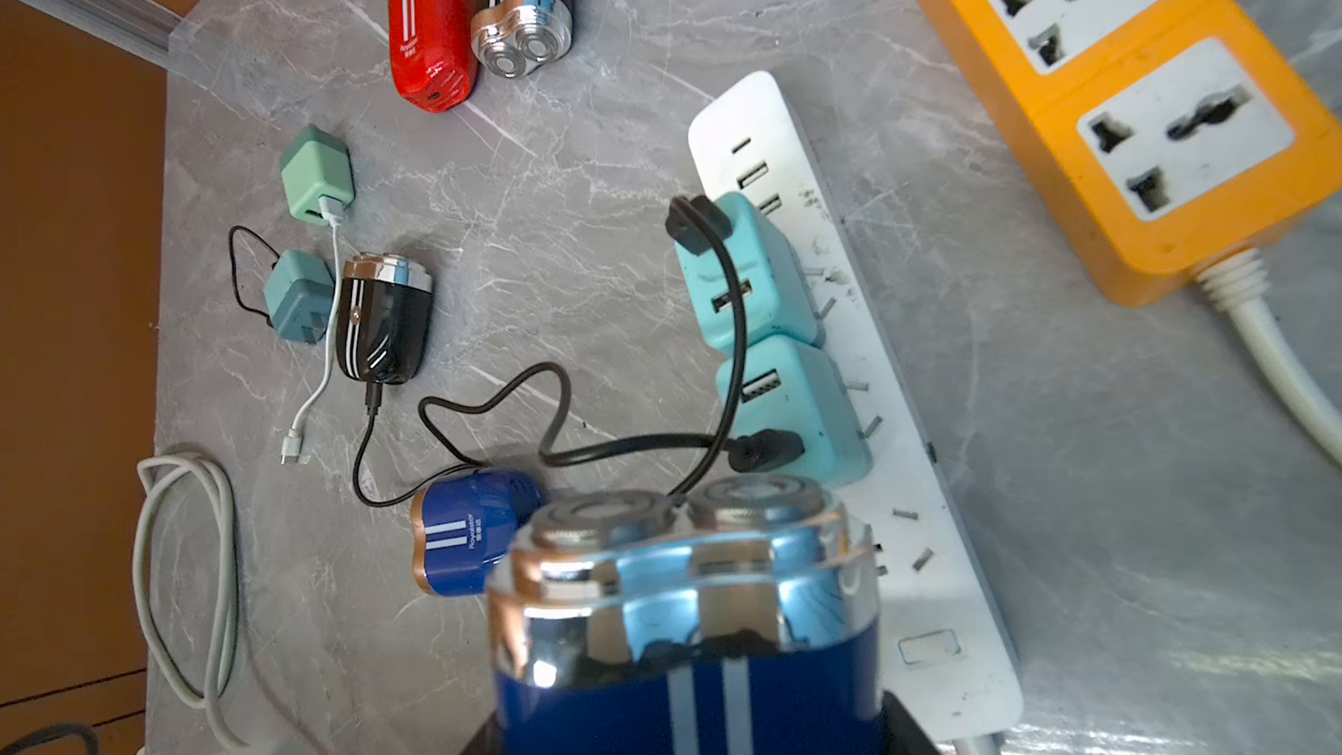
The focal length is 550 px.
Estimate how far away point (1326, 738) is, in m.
0.143
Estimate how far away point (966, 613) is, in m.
0.162
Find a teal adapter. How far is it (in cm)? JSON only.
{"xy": [779, 312], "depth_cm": 14.9}
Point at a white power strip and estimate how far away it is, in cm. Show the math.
Pixel: (946, 656)
Edge pixels: (735, 85), (973, 735)
Apparent size = sqrt((973 - 735)^2 + (735 - 85)^2) = 692 px
Physical size: about 22.2 cm
Depth = focal length * physical size / apparent size = 550 * 22.2 / 692 = 17.6 cm
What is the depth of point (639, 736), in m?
0.067
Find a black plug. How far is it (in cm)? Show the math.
Pixel: (762, 450)
Edge pixels: (728, 461), (802, 440)
Apparent size = sqrt((802 - 728)^2 + (461 - 440)^2) = 77 px
Physical size: about 2.0 cm
Depth = focal length * physical size / apparent size = 550 * 2.0 / 77 = 14.3 cm
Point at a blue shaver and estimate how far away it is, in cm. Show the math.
Pixel: (687, 622)
Edge pixels: (498, 701), (879, 688)
Apparent size = sqrt((879 - 498)^2 + (701 - 688)^2) = 381 px
Physical size: about 5.1 cm
Depth = focal length * physical size / apparent size = 550 * 5.1 / 381 = 7.4 cm
